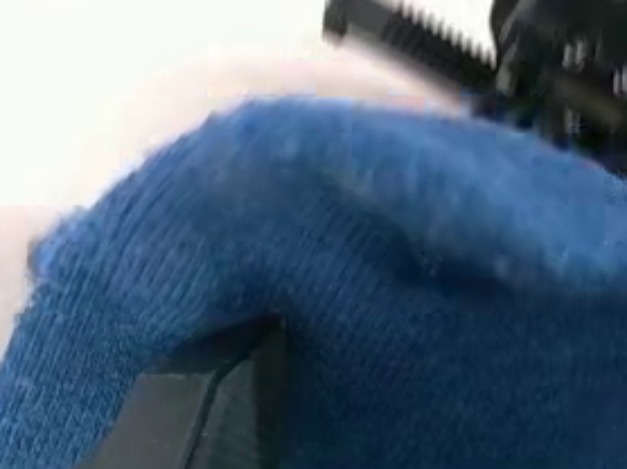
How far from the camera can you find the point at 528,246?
87 mm

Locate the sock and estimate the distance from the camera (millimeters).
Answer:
[425, 393], 97 millimeters

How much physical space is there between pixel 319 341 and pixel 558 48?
8.9 centimetres

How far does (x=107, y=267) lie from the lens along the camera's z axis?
0.10 metres

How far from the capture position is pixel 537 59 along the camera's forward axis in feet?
0.54

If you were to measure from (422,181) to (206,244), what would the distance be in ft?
0.08

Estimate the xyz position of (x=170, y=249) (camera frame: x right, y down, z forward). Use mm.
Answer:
(-15, 2, 97)

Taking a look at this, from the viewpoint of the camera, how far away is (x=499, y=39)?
7.57 inches

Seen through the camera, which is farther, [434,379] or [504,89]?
[504,89]

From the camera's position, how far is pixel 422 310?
96 mm

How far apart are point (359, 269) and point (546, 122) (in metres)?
0.09

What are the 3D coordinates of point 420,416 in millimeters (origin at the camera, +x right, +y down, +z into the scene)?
(12, 20, 98)

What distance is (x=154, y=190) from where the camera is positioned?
0.322 ft

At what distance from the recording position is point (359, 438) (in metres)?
0.10

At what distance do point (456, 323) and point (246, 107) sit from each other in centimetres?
3.2

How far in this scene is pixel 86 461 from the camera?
7.2 centimetres

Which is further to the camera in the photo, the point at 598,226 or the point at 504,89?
the point at 504,89

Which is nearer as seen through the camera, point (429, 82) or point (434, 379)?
point (434, 379)
